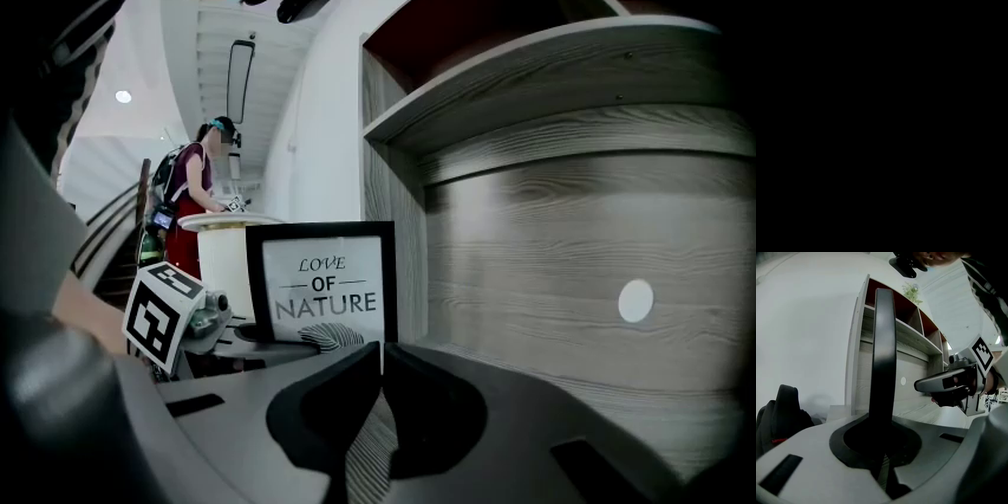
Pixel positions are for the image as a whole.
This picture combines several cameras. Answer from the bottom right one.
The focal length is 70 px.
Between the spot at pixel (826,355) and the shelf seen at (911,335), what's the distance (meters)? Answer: Around 0.396 m.
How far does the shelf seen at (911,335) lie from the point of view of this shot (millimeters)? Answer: Estimated at 332 mm.
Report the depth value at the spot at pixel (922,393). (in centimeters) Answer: 60.4 cm.
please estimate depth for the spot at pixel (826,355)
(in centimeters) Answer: That's 23.2 cm.
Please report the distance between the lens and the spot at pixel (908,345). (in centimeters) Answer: 44.9 cm from the camera.
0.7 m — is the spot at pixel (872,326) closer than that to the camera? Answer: Yes
